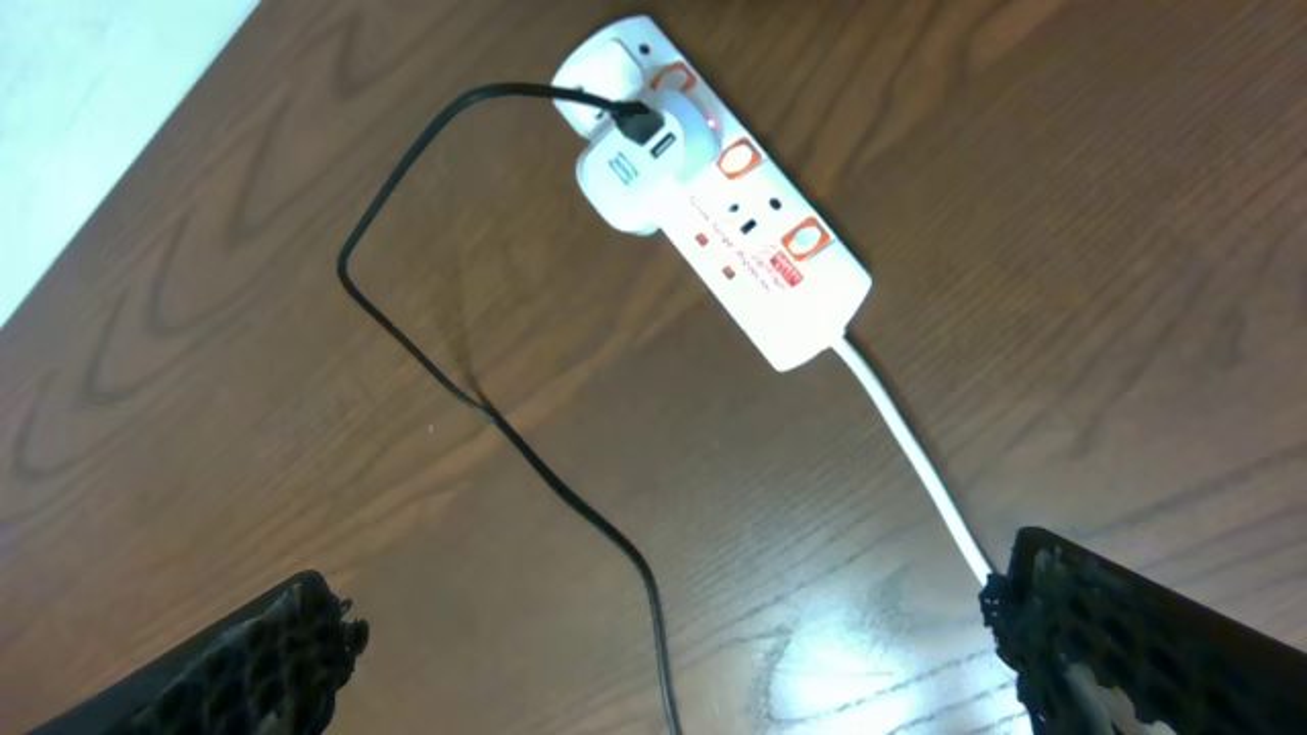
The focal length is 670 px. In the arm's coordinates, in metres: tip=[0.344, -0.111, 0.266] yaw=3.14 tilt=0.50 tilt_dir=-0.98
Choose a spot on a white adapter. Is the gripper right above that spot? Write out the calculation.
White adapter: pixel (687, 182)
Going straight down, the gripper lands at: (799, 422)
Offset right in the picture ≈ -0.049 m
Offset up in the picture ≈ 0.119 m
Picture right, in the arm's axes = (cos(yaw), sin(yaw)) = (cos(3.14), sin(3.14)) = (-1.000, 0.002)
Picture up, in the arm's axes = (-sin(yaw), cos(yaw)) = (-0.002, -1.000)
Move = offset right * picture right + offset up * picture up = -0.049 * (-1.000, 0.002) + 0.119 * (-0.002, -1.000) = (0.049, -0.119) m
Goal = tip + move = (0.344, -0.111) + (0.049, -0.119) = (0.393, -0.230) m
Length of the move = sqrt(0.049^2 + (-0.119)^2) = 0.129 m
Lined up (within 0.02 m)? 0.129 >= 0.02, so no
